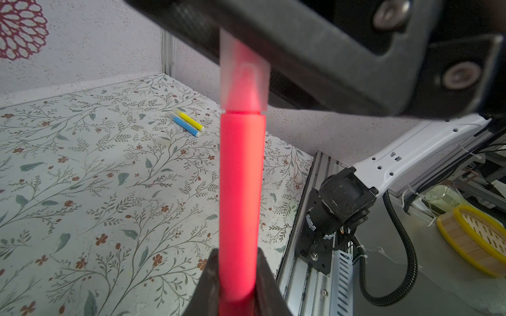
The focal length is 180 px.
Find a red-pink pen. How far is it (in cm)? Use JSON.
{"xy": [245, 70], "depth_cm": 5.1}
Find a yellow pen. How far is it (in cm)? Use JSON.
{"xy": [194, 123], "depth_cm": 55.3}
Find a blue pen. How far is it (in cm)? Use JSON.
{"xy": [171, 114], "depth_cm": 56.6}
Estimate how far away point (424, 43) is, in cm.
5.0
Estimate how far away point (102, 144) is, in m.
0.423
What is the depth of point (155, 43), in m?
0.728
